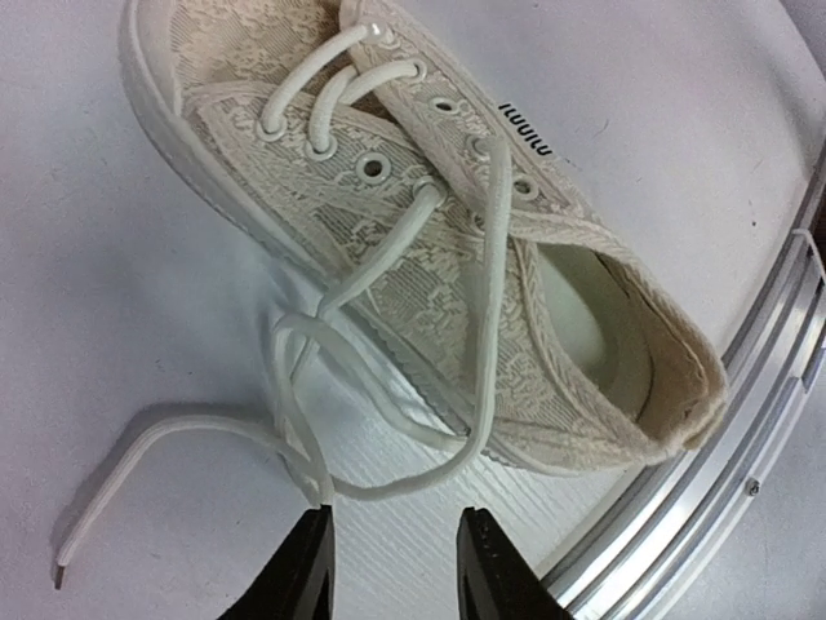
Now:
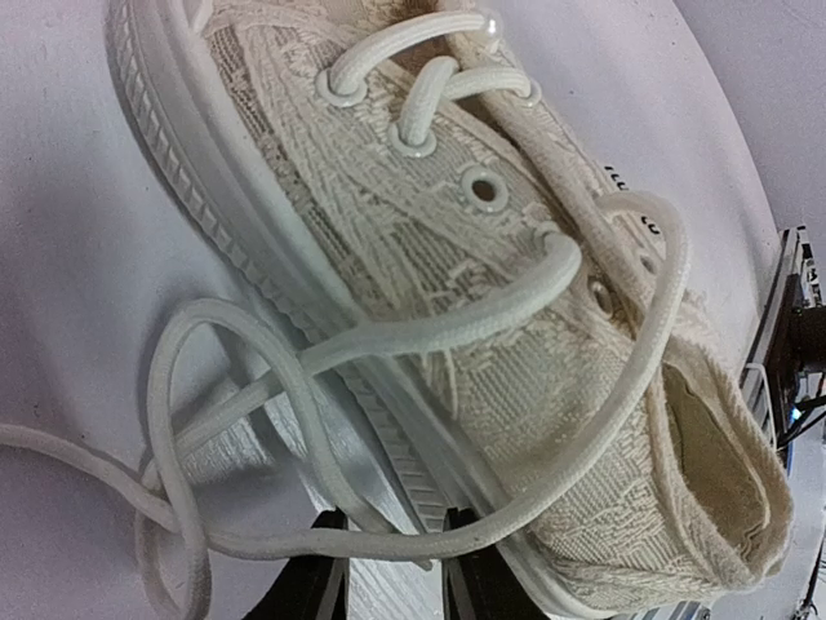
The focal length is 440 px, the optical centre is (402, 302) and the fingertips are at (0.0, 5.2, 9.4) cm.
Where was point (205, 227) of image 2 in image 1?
[234, 222]
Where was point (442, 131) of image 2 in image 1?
[340, 134]
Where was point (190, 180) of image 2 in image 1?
[212, 199]
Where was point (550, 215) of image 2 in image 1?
[426, 171]
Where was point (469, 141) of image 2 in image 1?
[360, 135]
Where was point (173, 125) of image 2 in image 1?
[190, 171]
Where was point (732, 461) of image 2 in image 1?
[674, 344]
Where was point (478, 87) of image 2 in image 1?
[369, 86]
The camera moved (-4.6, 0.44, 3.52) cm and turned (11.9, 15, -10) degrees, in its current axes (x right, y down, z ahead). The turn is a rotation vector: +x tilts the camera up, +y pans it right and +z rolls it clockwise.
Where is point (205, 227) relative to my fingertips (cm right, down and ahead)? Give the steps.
Same point in image 1: (234, 222)
Lens distortion: large, but it has little effect on this depth
Without the rotation = (234, 222) rotated by (-11.9, -15, 10) degrees = (102, 267)
Shift in x = 102 − 205 = -103 px
Pixels from centre = 102 − 402 = -300 px
Depth = (focal length × move right − pixels from centre × move ahead) ÷ shift = (440 × (-4.6) − (-300) × 3.52) ÷ (-103) = (-2024 − (-1056)) ÷ (-103) = -968 ÷ (-103) = 9.4 cm
Right of the camera ≈ -4.5 cm
Down from the camera ≈ -1.7 cm
Offset = (right, down, depth) − fingertips = (-4.5, -1.7, 9.4) − (0.0, 5.2, 9.4) = (-4.5, -6.9, 0.0) cm
Is that point where the fingertips would close? no
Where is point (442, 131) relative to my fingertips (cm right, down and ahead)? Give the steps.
Same point in image 1: (340, 134)
Lens distortion: small
Without the rotation = (340, 134) rotated by (-11.9, -15, 10) degrees = (246, 207)
Shift in x = 246 − 442 = -196 px
Pixels from centre = 246 − 402 = -156 px
Depth = (focal length × move right − pixels from centre × move ahead) ÷ shift = (440 × (-4.6) − (-156) × 3.52) ÷ (-196) = (-2024 − (-549.12)) ÷ (-196) = -1474.88 ÷ (-196) = 7.5 cm
Right of the camera ≈ 0.7 cm
Down from the camera ≈ -3.1 cm
Offset = (right, down, depth) − fingertips = (0.7, -3.1, 7.5) − (0.0, 5.2, 9.4) = (0.7, -8.3, -1.9) cm
Is that point where the fingertips would close? no
